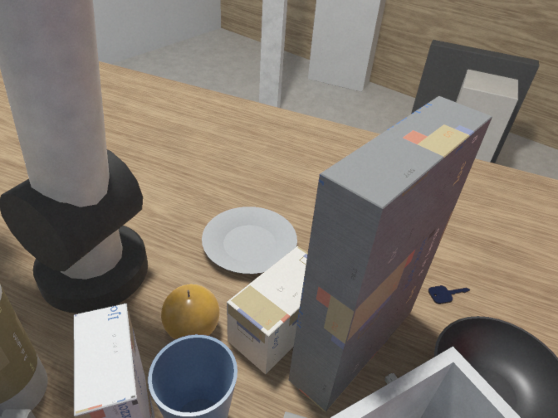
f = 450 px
The depth of the spot at pixel (274, 345) is 49.2 centimetres.
The scene depth at the plate seen at (248, 239) is 67.6 centimetres.
As far as I can tell, the key seen at (444, 294) is 62.0 centimetres from the camera.
Of the spot at pixel (413, 408) and the bowl seen at (513, 366), the more remote from the camera is the bowl seen at (513, 366).
The spot at pixel (356, 120) is more remote from the camera than the box seen at (268, 312) by 234.0 centimetres.
As far as I can tell, the spot at pixel (159, 141) is 87.1 centimetres from the camera.
Relative to the camera, the spot at pixel (452, 310) sits at a depth of 60.3 centimetres.
